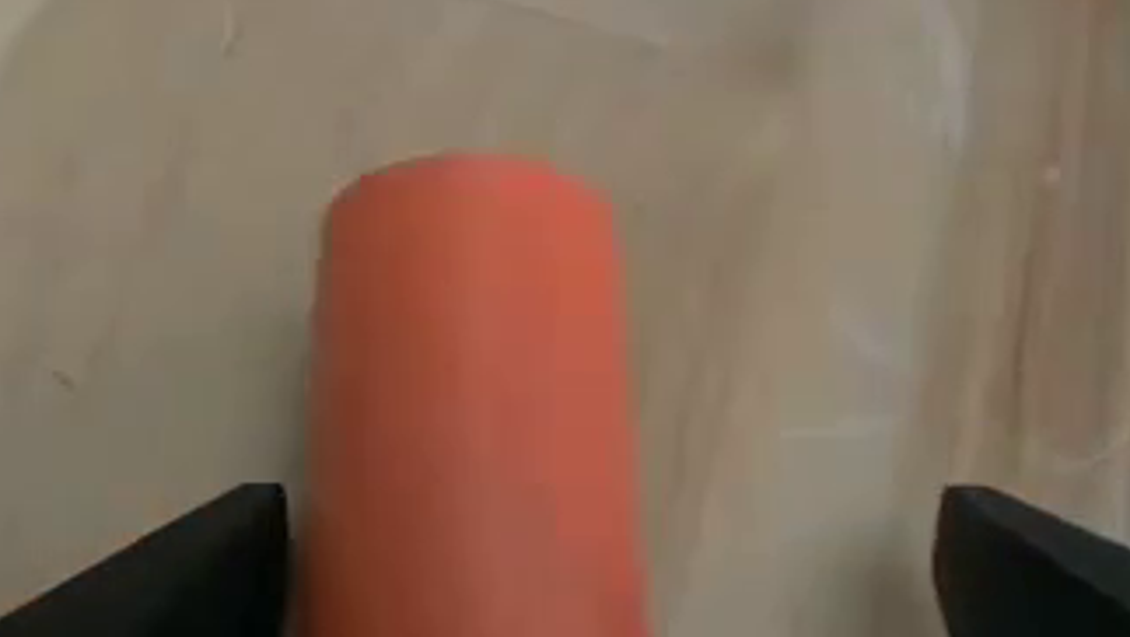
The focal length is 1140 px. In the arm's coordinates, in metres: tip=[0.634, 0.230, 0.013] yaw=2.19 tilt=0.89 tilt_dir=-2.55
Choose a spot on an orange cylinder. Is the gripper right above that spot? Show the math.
Orange cylinder: pixel (467, 526)
Spot straight below the gripper: (619, 529)
Gap right in the image ≈ -0.014 m
Gap up in the image ≈ -0.010 m
Image right, in the arm's axes = (cos(yaw), sin(yaw)) = (cos(2.19), sin(2.19)) = (-0.580, 0.814)
Image up, in the arm's axes = (-sin(yaw), cos(yaw)) = (-0.814, -0.580)
Move = gap right × image right + gap up × image up = -0.014 × (-0.580, 0.814) + (-0.010) × (-0.814, -0.580) = (0.016, -0.006) m
New position = tip + move = (0.634, 0.230) + (0.016, -0.006) = (0.650, 0.224) m
Distance to move = √(0.016² + (-0.006)²) = 0.017 m
Lined up (within 0.02 m)? 0.017 < 0.02, so yes
